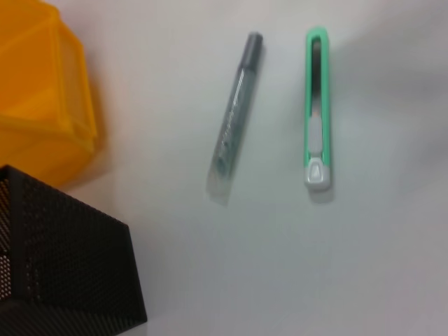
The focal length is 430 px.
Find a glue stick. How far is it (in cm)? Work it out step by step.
Location: (234, 120)
Edge pixels: (225, 115), (247, 120)
Size in pixels = sqrt((247 - 225)**2 + (120 - 115)**2) = 23 px
True size ~ 1.9 cm
Depth = focal length * true size / size in pixels = 430 * 1.9 / 23 = 35.5 cm
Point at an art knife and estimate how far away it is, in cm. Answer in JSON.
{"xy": [316, 115], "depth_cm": 31.2}
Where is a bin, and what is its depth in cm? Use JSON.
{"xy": [41, 105], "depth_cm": 43.5}
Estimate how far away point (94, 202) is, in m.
0.361
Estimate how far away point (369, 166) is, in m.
0.282
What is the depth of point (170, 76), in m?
0.402
